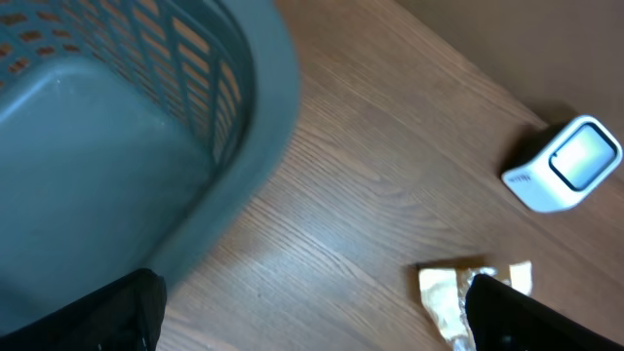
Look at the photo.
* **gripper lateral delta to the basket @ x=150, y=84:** 16.0 cm left.
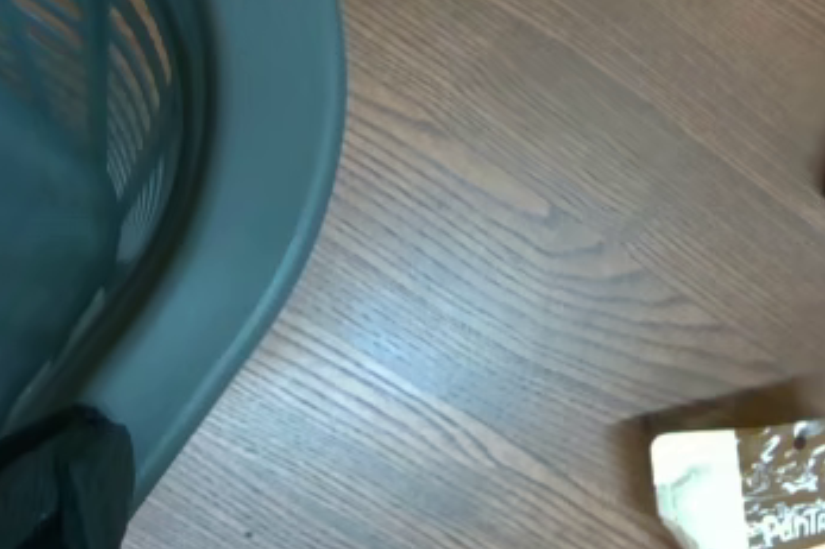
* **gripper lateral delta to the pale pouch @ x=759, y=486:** 14.0 cm right.
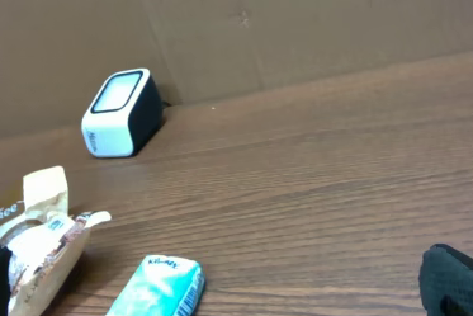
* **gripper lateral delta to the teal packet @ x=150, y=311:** 5.4 cm left.
